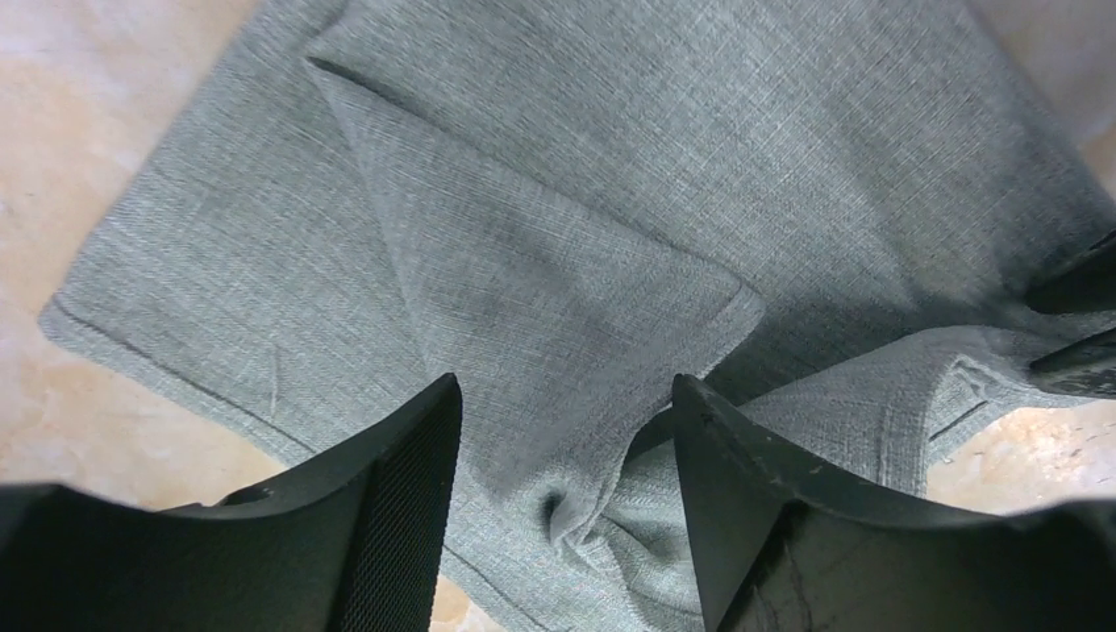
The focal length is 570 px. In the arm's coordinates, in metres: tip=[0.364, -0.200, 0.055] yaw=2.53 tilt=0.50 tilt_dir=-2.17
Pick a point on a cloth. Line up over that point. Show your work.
Cloth: at (575, 198)
Going straight down, the gripper lands at: (568, 334)
Gap right in the picture ≈ 0.002 m
Gap up in the picture ≈ 0.044 m
Picture right, in the arm's axes = (cos(yaw), sin(yaw)) = (cos(2.53), sin(2.53)) = (-0.819, 0.574)
Picture up, in the arm's axes = (-sin(yaw), cos(yaw)) = (-0.574, -0.819)
Move = gap right × picture right + gap up × picture up = 0.002 × (-0.819, 0.574) + 0.044 × (-0.574, -0.819) = (-0.027, -0.035) m
New position = tip + move = (0.364, -0.200) + (-0.027, -0.035) = (0.337, -0.235) m
Distance to move = √((-0.027)² + (-0.035)²) = 0.044 m
Lined up to begin with (within 0.02 m)? 0.044 ≥ 0.02, so no
